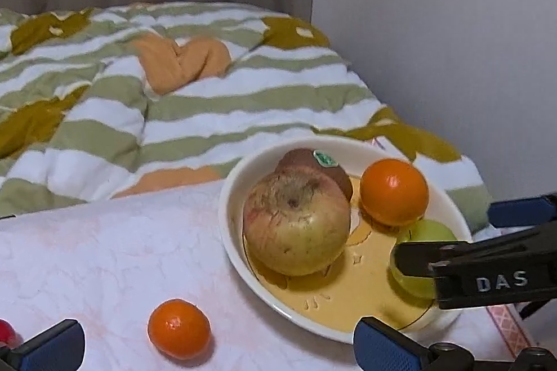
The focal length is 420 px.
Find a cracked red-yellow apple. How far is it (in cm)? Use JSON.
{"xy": [297, 214], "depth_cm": 25.2}
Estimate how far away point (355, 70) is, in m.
1.108
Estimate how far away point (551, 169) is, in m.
0.575
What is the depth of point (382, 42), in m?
0.964
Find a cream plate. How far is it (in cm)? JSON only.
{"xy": [328, 303], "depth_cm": 27.8}
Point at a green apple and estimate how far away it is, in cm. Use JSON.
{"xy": [424, 229], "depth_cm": 26.3}
